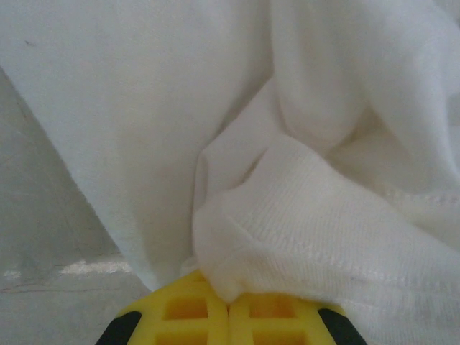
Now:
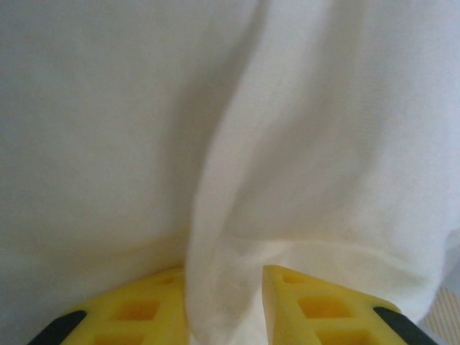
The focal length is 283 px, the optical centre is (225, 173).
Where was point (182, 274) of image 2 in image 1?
on the gripper
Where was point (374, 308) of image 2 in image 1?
on the gripper
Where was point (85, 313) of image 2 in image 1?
on the gripper
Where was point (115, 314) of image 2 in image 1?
on the gripper
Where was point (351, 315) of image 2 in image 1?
on the gripper
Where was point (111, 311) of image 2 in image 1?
on the gripper
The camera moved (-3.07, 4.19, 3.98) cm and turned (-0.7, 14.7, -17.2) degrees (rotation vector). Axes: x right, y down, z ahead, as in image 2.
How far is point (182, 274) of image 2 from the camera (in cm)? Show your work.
In image 1: it moves with the camera, so can't triangulate
Depth ≈ 8.2 cm
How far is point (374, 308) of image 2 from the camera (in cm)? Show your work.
In image 1: it moves with the camera, so can't triangulate
Depth ≈ 6.3 cm
